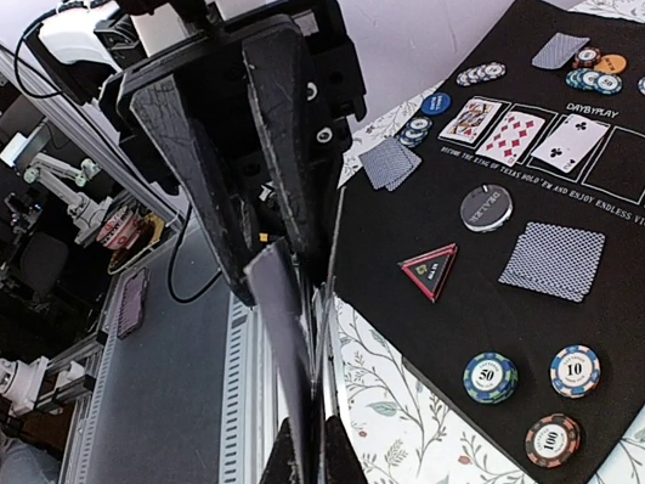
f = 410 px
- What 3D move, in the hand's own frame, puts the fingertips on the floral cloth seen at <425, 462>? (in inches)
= 3.9 right, then 8.9 down, then 4.8 forward
